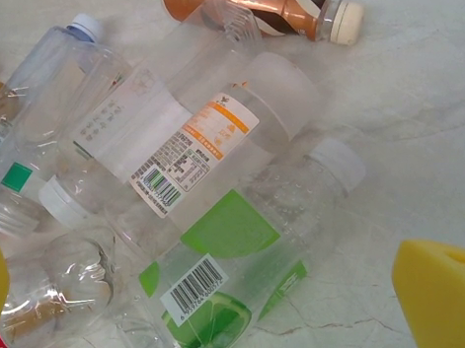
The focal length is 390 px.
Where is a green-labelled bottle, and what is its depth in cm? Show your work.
Pixel: (236, 248)
Endpoints: (207, 213), (284, 296)
Size in the image = √((284 − 207)² + (296 − 213)²) = 113 px
Actual size ≈ 6.0 cm
Depth = focal length × actual size / size in the image = 390 × 6.0 / 113 = 20.7 cm
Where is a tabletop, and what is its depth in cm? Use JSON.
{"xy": [443, 76], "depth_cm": 26.6}
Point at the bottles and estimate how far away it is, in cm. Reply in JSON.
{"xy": [177, 140], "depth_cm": 24.6}
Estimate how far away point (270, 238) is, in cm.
19.4
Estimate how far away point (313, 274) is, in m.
0.230
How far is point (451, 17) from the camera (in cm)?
28.8
